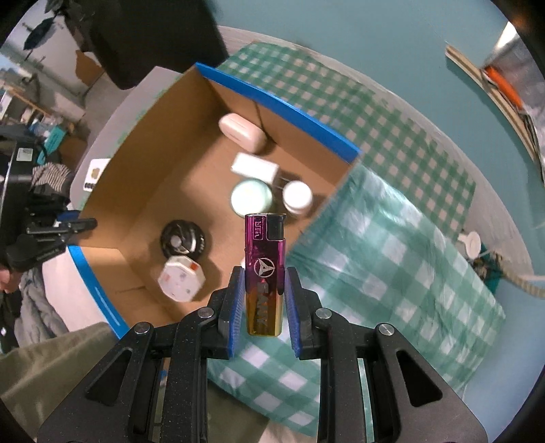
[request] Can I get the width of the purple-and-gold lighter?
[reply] 2.2 centimetres.
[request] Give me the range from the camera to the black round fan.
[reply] 25.6 centimetres.
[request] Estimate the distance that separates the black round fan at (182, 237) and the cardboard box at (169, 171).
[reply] 11.9 centimetres.
